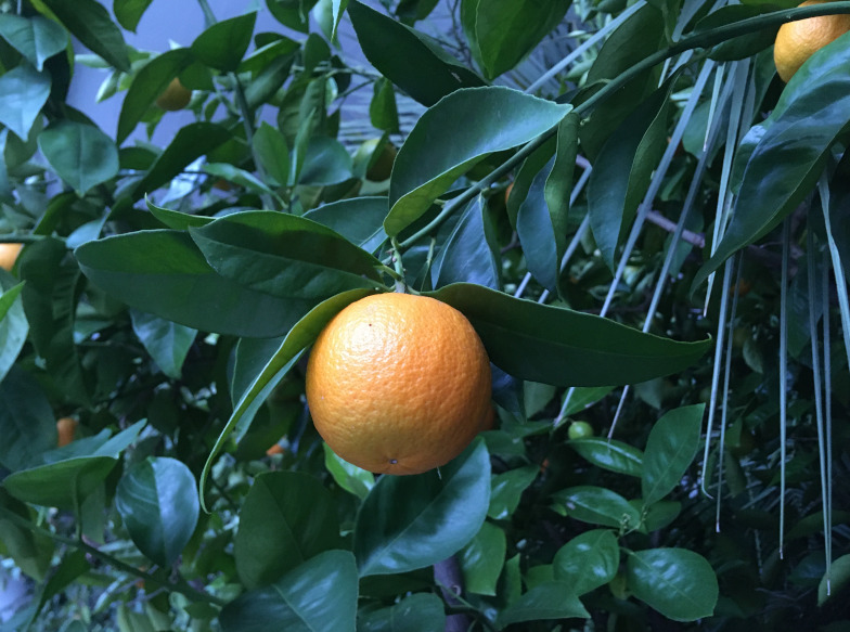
Depth to the green leaf near (565, 342), please.
(A) 108 mm
(B) 56 mm
(C) 394 mm
(D) 206 mm
C
Estimate the camera's range to the orange near (399, 384).
(A) 396 mm
(B) 183 mm
A
Where along the depth axis is pixel (369, 351), counting from the camera?
(A) 111 mm
(B) 209 mm
(C) 738 mm
(D) 393 mm
D
What depth would a depth sensor at the camera report for pixel (365, 279)?
(A) 1581 mm
(B) 3032 mm
(C) 430 mm
(D) 824 mm
C
